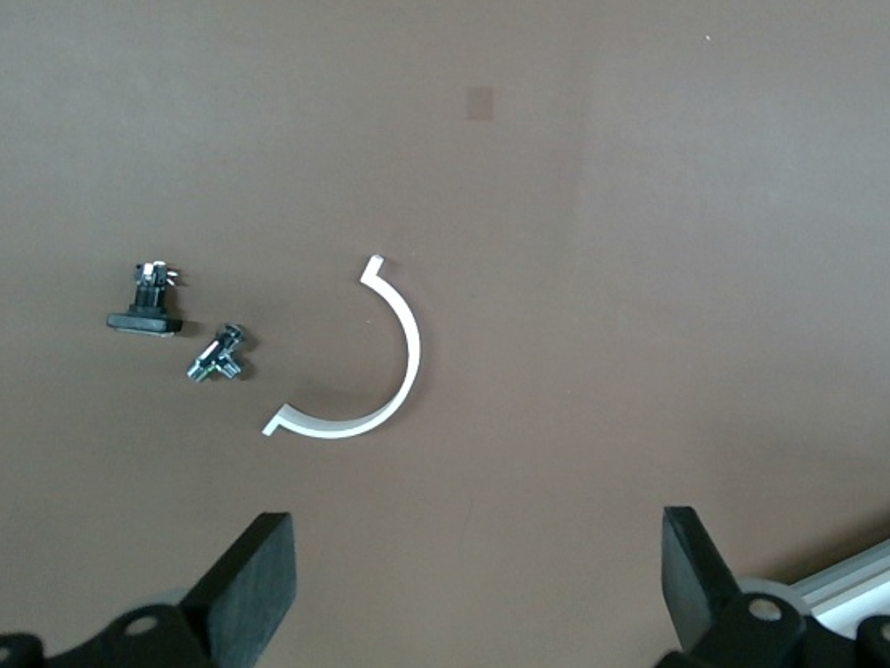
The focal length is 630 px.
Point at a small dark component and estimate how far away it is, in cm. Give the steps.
Position in the image: (145, 317)
Opposite edges: (144, 263), (144, 333)
Size in the image = 333 - 263 = 70 px
True size: about 6.2 cm
Depth = focal length * true size / size in the image = 630 * 6.2 / 70 = 55.8 cm
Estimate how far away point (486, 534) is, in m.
0.615
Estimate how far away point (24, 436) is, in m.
0.580
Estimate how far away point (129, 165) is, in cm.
55.3
